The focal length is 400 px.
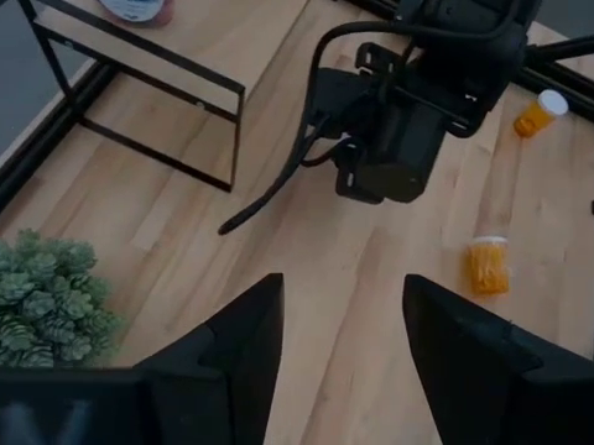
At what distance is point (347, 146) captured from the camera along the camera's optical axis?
0.430m

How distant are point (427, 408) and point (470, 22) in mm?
389

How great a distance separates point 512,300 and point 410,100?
34.4 cm

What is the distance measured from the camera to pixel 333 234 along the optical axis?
1.645 ft

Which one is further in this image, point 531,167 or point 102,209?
point 531,167

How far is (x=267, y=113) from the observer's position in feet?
1.812

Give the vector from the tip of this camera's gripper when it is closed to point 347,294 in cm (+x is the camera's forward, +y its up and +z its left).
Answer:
(36.6, -6.6, -4.5)

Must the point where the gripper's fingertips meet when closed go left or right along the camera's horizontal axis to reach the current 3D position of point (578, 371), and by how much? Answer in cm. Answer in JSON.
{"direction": "right", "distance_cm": 2.7}

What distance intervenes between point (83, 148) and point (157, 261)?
0.547ft

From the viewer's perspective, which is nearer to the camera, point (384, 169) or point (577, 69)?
point (384, 169)

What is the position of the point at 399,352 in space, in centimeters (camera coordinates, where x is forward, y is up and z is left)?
(46.0, -15.2, -11.9)

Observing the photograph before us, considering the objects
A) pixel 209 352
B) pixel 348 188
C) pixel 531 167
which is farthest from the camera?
pixel 531 167

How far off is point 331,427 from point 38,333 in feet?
0.942

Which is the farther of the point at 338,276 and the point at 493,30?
the point at 338,276

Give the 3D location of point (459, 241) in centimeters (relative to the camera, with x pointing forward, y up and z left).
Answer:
(53.6, -2.6, -22.2)

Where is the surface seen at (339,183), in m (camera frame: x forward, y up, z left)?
(0.426, 0.041, -0.046)

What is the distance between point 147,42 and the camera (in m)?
0.334

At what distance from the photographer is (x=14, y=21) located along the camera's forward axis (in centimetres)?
151.7

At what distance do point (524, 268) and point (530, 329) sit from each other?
0.274 feet

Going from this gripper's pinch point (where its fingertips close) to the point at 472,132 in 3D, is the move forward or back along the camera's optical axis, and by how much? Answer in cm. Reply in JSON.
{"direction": "forward", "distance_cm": 22.3}

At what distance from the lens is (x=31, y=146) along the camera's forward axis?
449mm

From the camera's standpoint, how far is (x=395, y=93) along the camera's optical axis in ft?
1.057

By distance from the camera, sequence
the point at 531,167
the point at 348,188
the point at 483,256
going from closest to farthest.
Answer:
1. the point at 348,188
2. the point at 483,256
3. the point at 531,167

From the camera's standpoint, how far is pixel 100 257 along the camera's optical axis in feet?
1.428

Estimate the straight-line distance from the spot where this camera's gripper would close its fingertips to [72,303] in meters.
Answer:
0.266

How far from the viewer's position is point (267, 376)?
0.084 m

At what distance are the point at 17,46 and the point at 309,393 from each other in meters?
1.680
